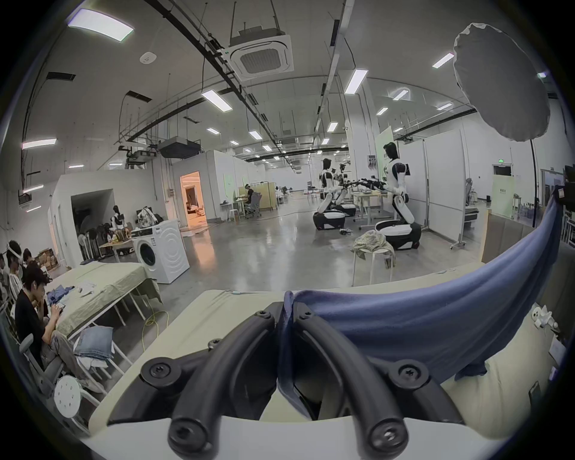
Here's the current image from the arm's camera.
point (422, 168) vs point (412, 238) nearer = Point (412, 238).
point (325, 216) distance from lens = 3.63 m.
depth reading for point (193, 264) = 2.68 m.
